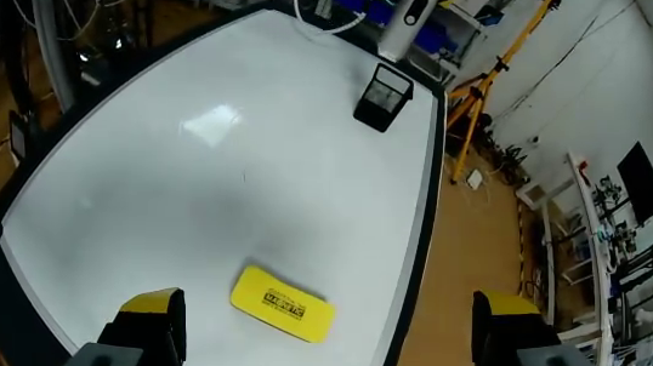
would the holder at pixel (380, 99) be more than 1 in across
Yes or no? -> yes
I want to know how far the holder at pixel (380, 99) is from the probe at pixel (407, 9). Use inches. -> 6.9 in
Need depth of the holder at pixel (380, 99) from the camera. Use inches. -> 17.2 in
